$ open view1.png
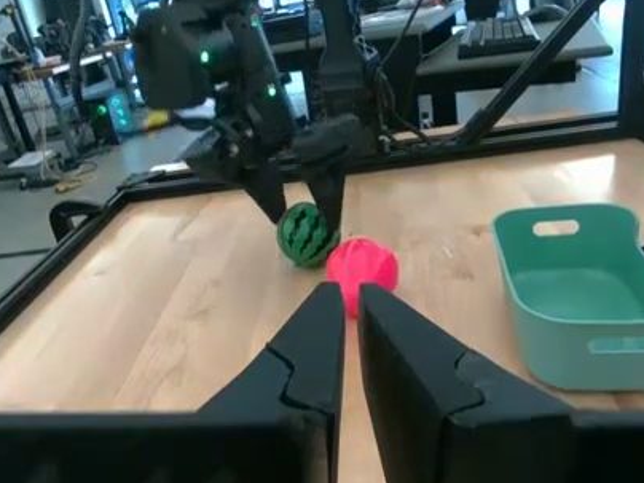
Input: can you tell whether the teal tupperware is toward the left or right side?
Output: right
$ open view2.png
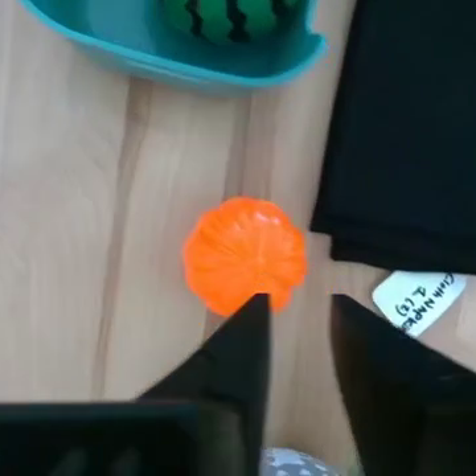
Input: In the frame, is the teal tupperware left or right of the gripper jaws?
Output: left
